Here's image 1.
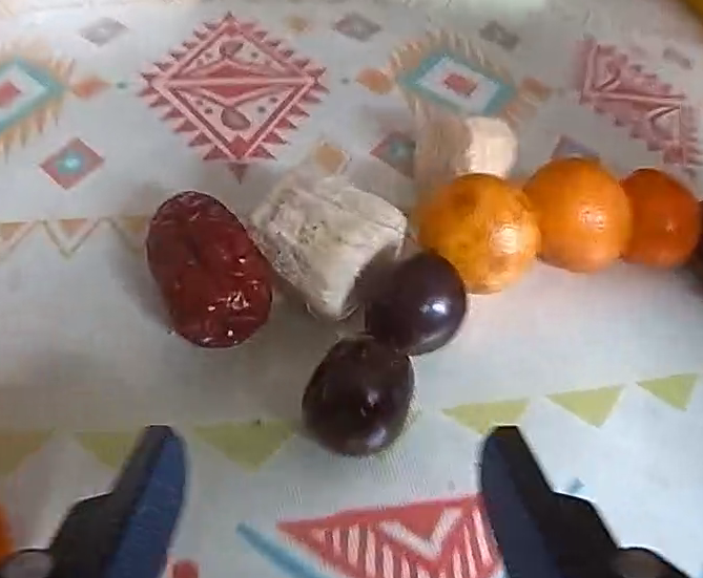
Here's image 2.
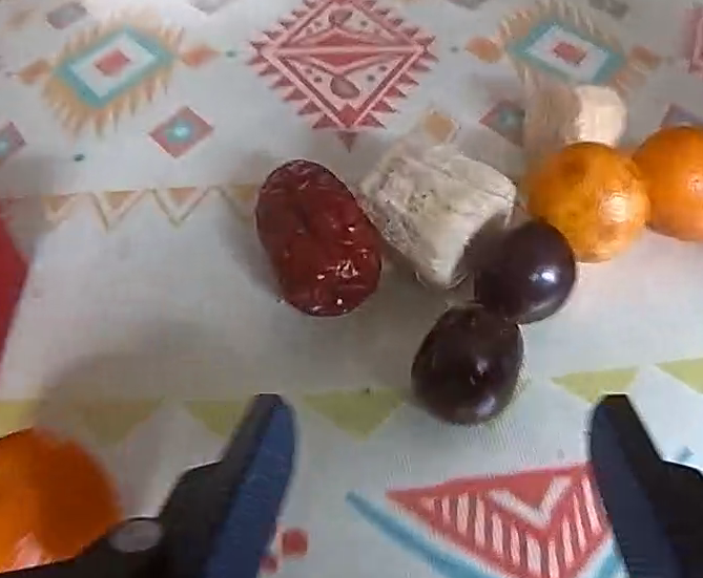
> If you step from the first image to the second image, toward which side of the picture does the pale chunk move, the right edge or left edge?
Right edge.
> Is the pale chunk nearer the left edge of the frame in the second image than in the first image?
No.
